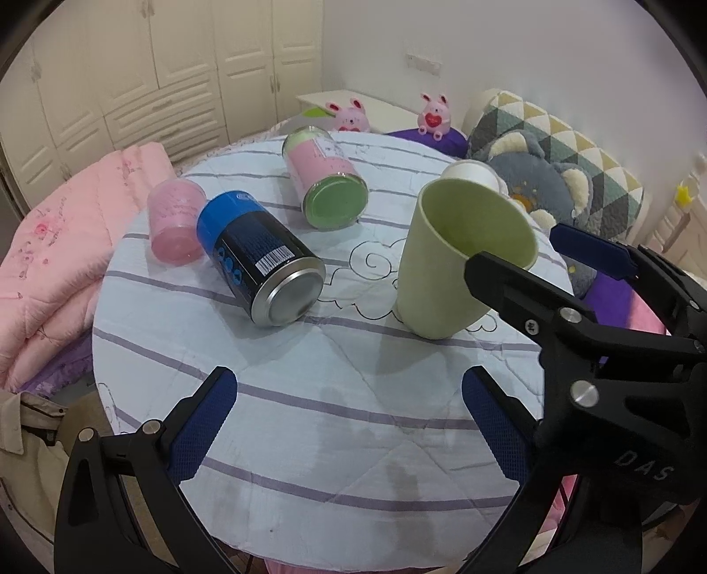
The side of the image the blue-and-black can seen at (266, 266) must move toward to reach the pale green cup seen at (460, 220) is the right.
In the frame, the pale green cup seen at (460, 220) relative to the pink cup seen at (175, 204) is on the right.
